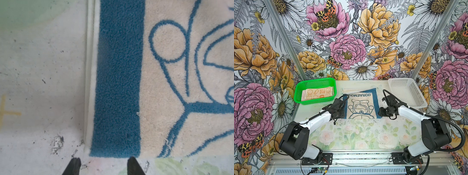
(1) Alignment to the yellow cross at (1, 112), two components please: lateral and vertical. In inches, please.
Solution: left: 3.7 / up: 0.2
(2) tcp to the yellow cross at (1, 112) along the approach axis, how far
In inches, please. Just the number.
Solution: 1.9
